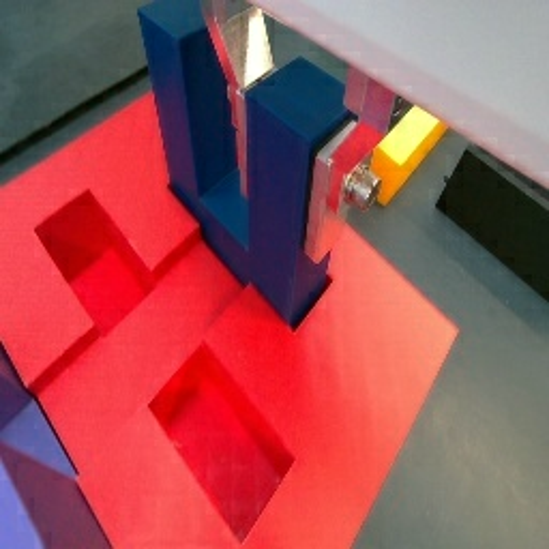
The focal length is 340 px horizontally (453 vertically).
Prompt: Depth reading at the spot at x=20, y=97?
Response: approximately 272 millimetres

Prompt: What's the distance to the spot at x=449, y=483 from the camera position?
Response: approximately 196 millimetres

Prompt: Camera distance of the spot at x=361, y=453?
Response: approximately 149 millimetres

Prompt: Estimate how far from the lens the spot at x=384, y=335 is.
Response: approximately 173 millimetres

Prompt: How far into the scene is the spot at x=91, y=140, counting from the camera?
Response: approximately 214 millimetres

Prompt: how far away is the spot at x=91, y=174 from the camera in this shot
Response: approximately 203 millimetres

Prompt: How far away does the spot at x=410, y=305 sit from the point where this was shot?
Response: approximately 182 millimetres

